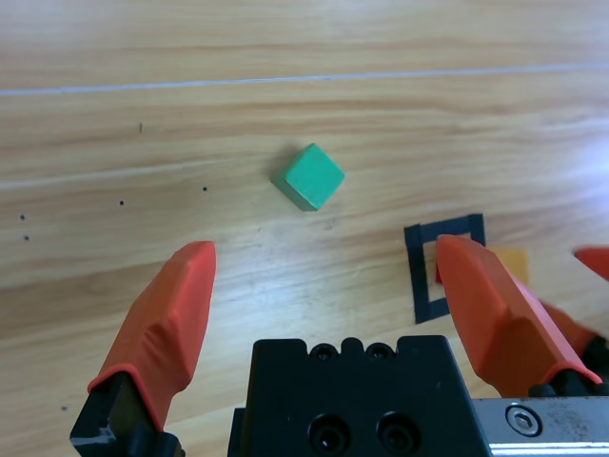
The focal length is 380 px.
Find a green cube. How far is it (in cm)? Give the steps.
Position in the image: (309, 180)
Endpoints: (291, 160), (329, 198)
Apparent size = √((329 - 291)² + (198 - 160)²) = 54 px
Physical size ≈ 4.4 cm
Distance from the camera = focal length · physical size / apparent size = 380 · 4.4 / 54 = 31.0 cm
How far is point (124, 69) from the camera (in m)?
0.30
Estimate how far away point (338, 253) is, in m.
0.36
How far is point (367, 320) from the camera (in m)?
0.37
